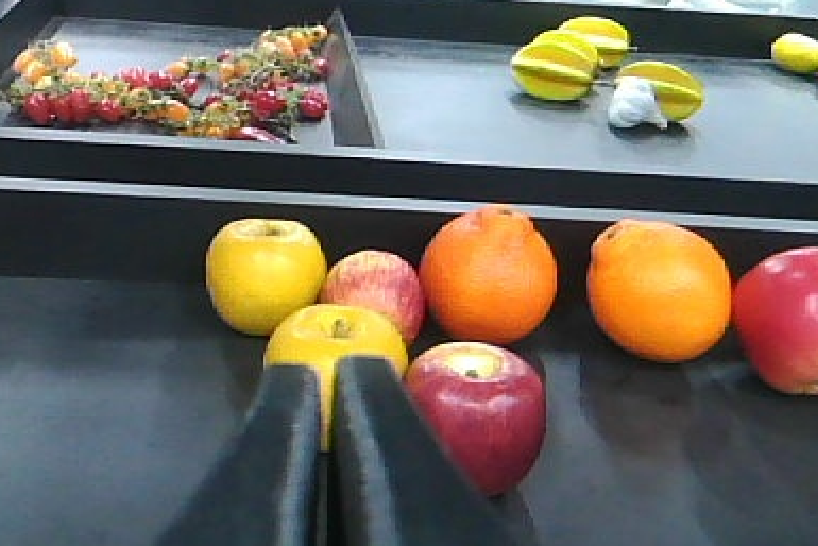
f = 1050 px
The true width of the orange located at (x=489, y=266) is 9 cm.
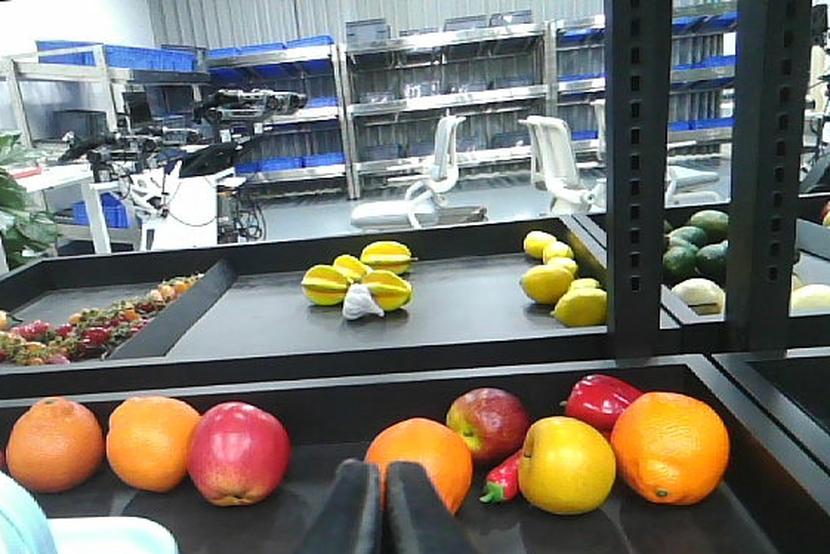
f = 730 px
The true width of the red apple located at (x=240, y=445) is 9 cm.
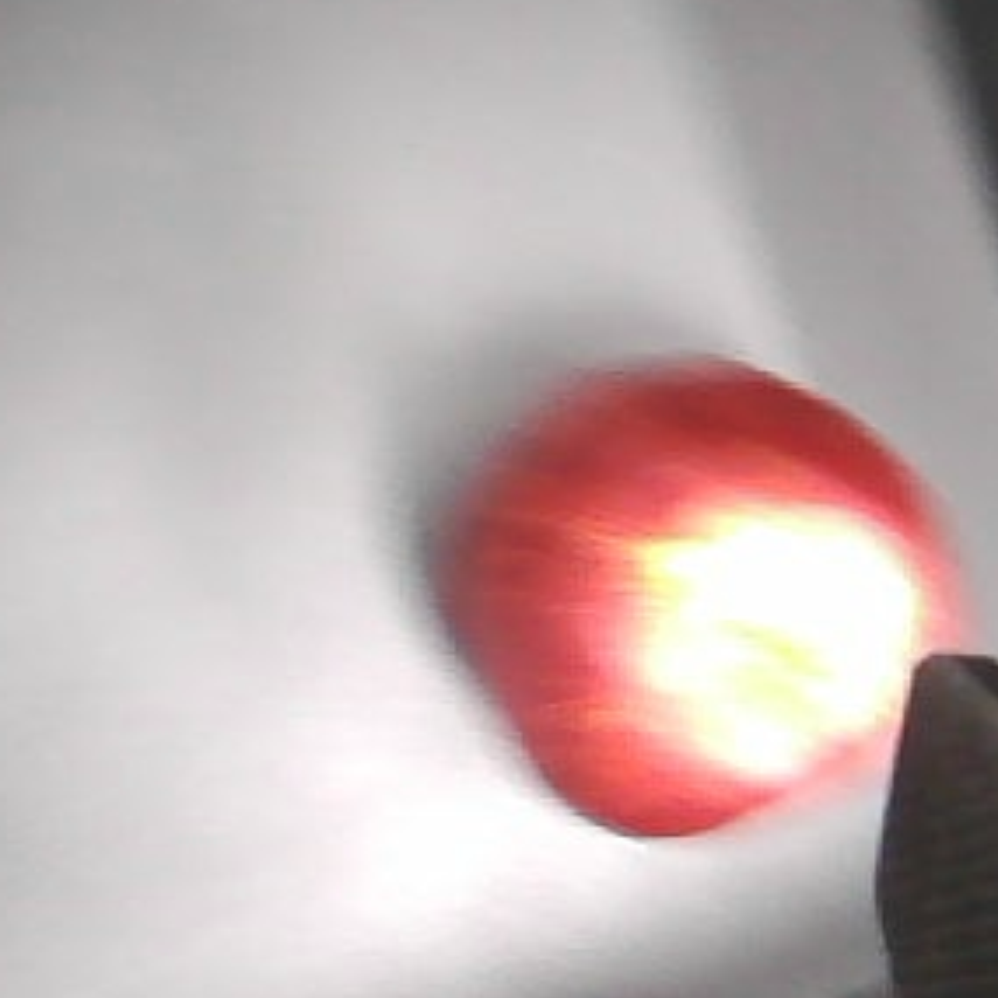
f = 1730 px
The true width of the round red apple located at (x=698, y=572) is 7 cm.
